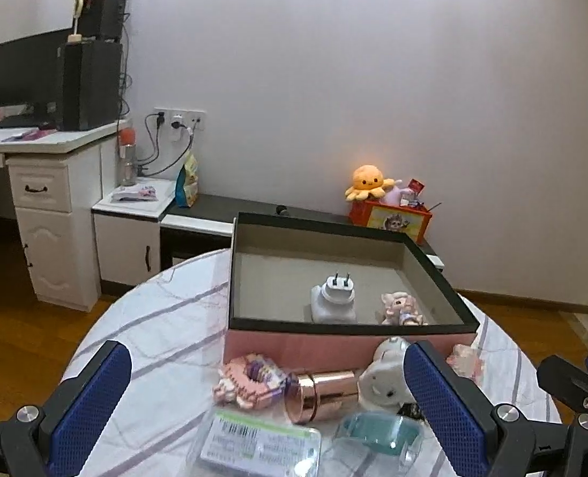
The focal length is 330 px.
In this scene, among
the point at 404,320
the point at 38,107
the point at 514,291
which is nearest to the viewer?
the point at 404,320

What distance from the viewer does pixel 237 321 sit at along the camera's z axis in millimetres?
279

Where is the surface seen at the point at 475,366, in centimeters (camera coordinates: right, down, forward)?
(20.6, 14.0, 31.0)

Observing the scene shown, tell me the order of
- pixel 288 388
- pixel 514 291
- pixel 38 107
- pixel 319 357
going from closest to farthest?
1. pixel 288 388
2. pixel 319 357
3. pixel 38 107
4. pixel 514 291

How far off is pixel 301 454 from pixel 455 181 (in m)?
1.643

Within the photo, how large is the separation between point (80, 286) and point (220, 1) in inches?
53.15

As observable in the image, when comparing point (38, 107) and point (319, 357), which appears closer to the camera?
point (319, 357)

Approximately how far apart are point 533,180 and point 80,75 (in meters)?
2.278

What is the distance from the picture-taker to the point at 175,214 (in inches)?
49.92

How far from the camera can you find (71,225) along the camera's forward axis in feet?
3.281

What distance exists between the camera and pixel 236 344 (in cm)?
28.5

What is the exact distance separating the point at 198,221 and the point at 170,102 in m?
0.589

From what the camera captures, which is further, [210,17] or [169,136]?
[169,136]

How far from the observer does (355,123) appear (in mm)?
1414

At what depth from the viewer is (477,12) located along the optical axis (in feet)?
3.755

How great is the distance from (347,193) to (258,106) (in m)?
0.547

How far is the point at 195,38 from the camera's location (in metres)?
1.207

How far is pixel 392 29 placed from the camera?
1.217 metres

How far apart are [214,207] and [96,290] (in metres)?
0.649

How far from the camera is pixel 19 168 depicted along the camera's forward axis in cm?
86.8

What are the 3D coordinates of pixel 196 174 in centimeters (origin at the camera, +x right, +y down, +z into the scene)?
(-45.4, -30.4, 149.2)

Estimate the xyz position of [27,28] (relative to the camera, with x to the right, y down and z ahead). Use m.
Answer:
(-1.379, -1.154, 1.044)

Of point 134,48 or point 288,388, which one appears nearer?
point 288,388
